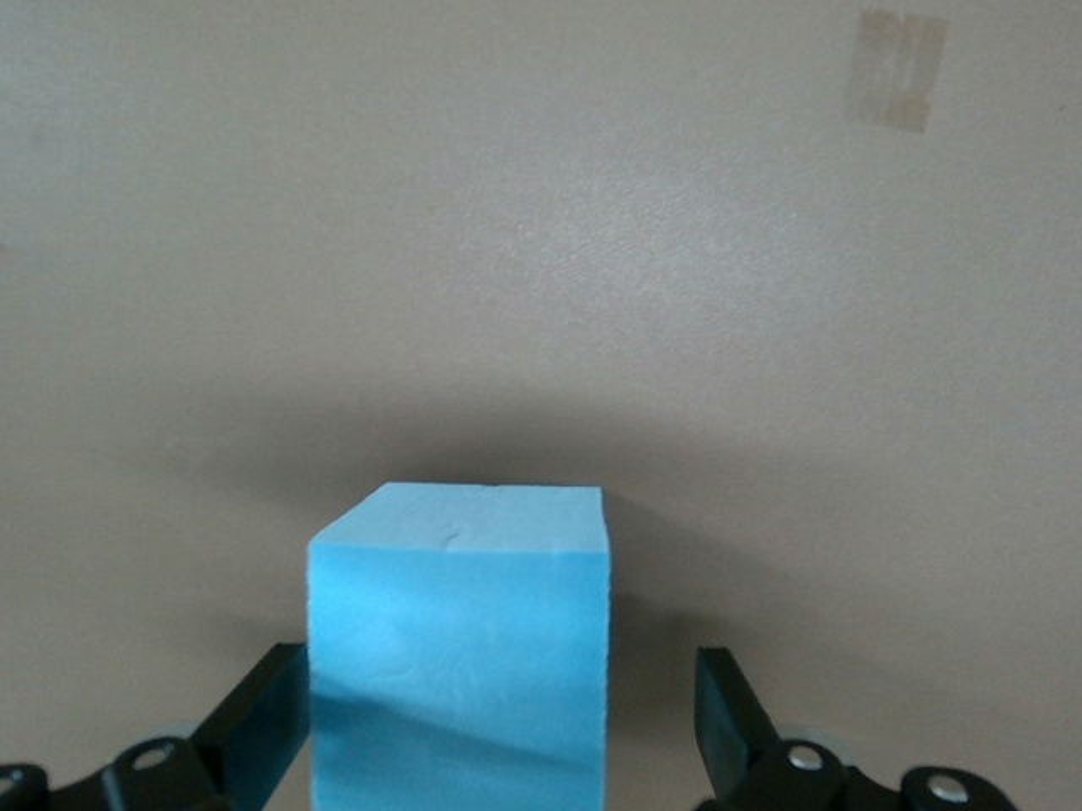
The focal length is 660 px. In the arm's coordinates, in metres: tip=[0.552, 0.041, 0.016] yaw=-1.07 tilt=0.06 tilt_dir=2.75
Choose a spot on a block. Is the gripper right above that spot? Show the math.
Block: pixel (457, 659)
Where the gripper would land: (505, 660)
Gap right in the image ≈ -0.005 m
Gap up in the image ≈ 0.020 m
Image right, in the arm's axes = (cos(yaw), sin(yaw)) = (cos(-1.07), sin(-1.07)) = (0.480, -0.877)
Image up, in the arm's axes = (-sin(yaw), cos(yaw)) = (0.877, 0.480)
Move = gap right · image right + gap up · image up = -0.005 · (0.480, -0.877) + 0.020 · (0.877, 0.480) = (0.015, 0.014) m
New position = tip + move = (0.552, 0.041) + (0.015, 0.014) = (0.567, 0.055) m
Distance to move = √(0.015² + 0.014²) = 0.021 m
Lined up (within 0.02 m)? 0.021 ≥ 0.02, so no
